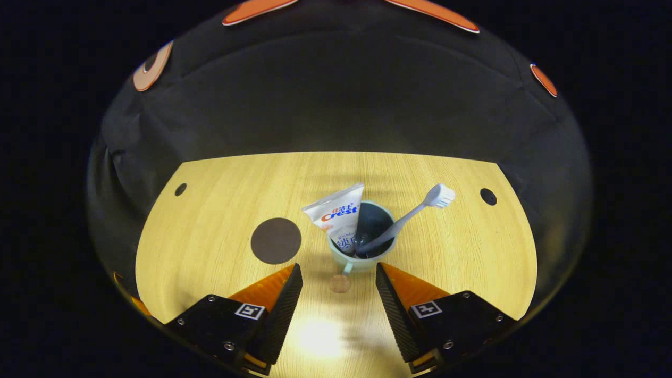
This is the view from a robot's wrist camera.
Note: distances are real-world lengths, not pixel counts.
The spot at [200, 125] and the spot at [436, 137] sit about 20.3 inches from each other.
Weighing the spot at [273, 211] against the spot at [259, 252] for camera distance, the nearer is the spot at [259, 252].
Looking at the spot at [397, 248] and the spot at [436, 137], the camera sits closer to the spot at [397, 248].
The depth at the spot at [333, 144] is 13.8 inches.
